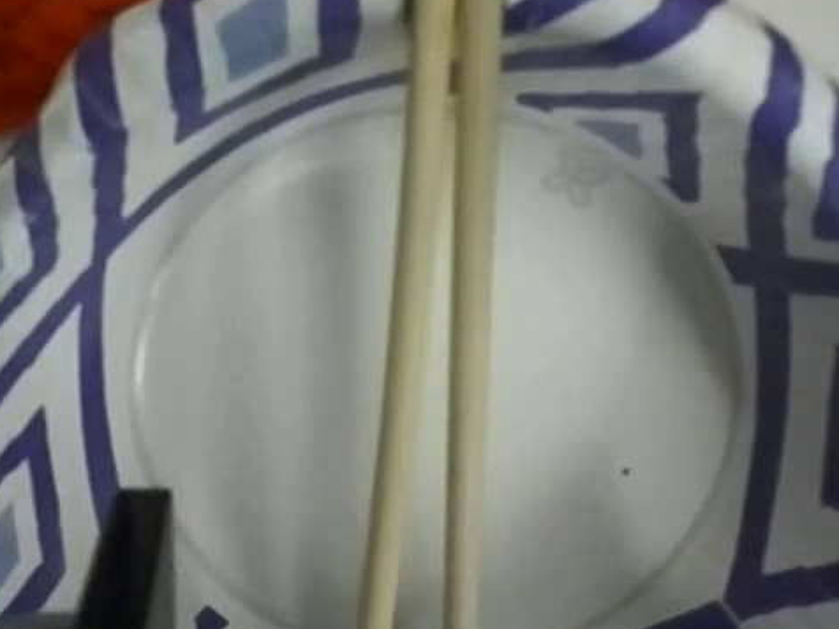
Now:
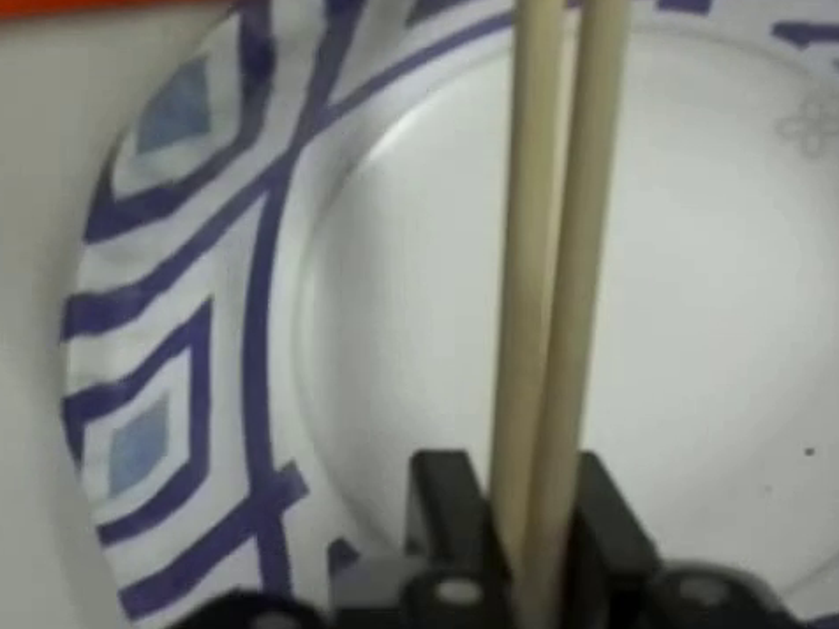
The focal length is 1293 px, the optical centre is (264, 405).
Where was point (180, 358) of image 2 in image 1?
[18, 471]
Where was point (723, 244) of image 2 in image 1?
[513, 294]
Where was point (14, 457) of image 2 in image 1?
out of view
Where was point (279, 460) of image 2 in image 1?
hidden
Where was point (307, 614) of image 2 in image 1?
on the gripper
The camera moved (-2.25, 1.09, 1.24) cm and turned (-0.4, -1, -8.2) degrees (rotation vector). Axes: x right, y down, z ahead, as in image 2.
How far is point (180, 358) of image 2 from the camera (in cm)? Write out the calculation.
In image 1: (18, 471)
Lens distortion: small
Corrected for the turn = (18, 471) rotated by (0.4, 1, 8.2) degrees = (35, 428)
Disparity in x = 35 - 180 = -145 px
Pixels from centre = 35 - 264 = -229 px
Depth = (focal length · move right - pixels from centre · move ahead) / disparity = (1293 · (-2.25) - (-229) · 1.24) / (-145) = (-2909.25 - (-283.96)) / (-145) = -2625.29 / (-145) = 18.1 cm
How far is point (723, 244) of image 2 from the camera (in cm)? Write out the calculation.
In image 1: (513, 294)
Lens distortion: small
Corrected for the turn = (513, 294) rotated by (0.4, 1, 8.2) degrees = (551, 323)
Disparity in x = 551 - 723 = -172 px
Pixels from centre = 551 - 264 = 287 px
Depth = (focal length · move right - pixels from centre · move ahead) / disparity = (1293 · (-2.25) - 287 · 1.24) / (-172) = (-2909.25 - 355.88) / (-172) = -3265.13 / (-172) = 19.0 cm
